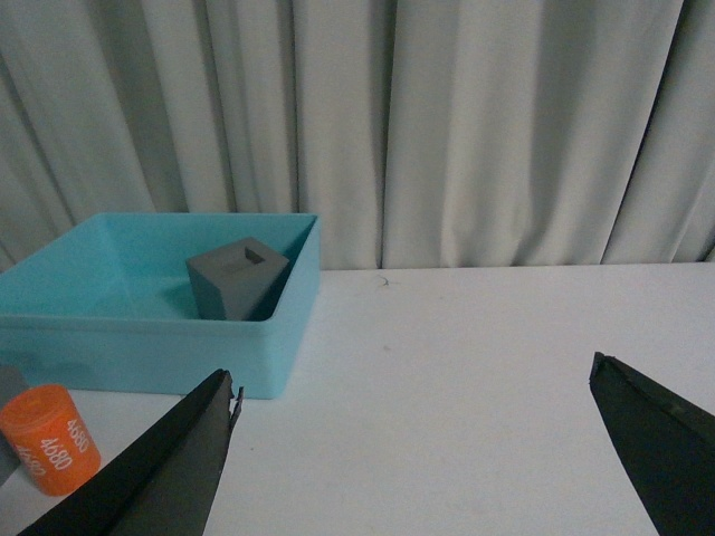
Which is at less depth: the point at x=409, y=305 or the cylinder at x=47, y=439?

The cylinder at x=47, y=439, I think.

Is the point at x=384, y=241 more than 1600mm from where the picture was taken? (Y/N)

N

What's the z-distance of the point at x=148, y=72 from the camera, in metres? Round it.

0.52m from the camera.

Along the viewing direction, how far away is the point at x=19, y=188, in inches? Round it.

Around 24in.

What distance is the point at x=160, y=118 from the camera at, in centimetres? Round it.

Close to 55cm.

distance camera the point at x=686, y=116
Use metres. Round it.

It's roughly 0.52m from the lens.

